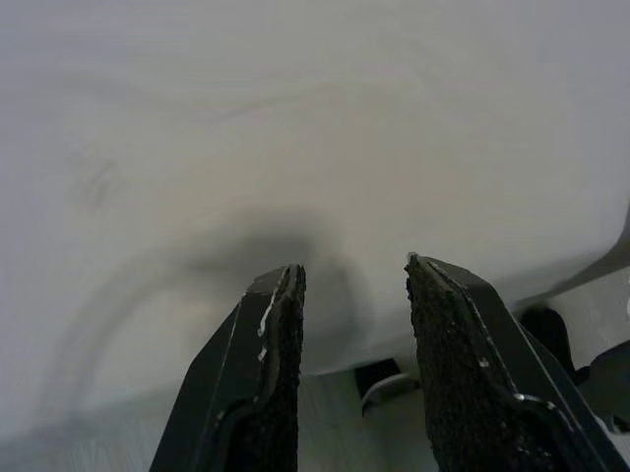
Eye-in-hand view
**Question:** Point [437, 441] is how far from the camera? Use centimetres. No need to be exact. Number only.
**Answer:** 8

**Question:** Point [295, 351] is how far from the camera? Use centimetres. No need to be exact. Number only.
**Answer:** 9

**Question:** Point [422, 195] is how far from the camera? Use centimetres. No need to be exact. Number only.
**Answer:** 18

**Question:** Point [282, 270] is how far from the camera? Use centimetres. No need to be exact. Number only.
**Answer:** 10

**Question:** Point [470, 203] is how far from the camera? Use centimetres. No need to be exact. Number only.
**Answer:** 18

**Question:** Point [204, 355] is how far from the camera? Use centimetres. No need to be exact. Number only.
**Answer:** 7

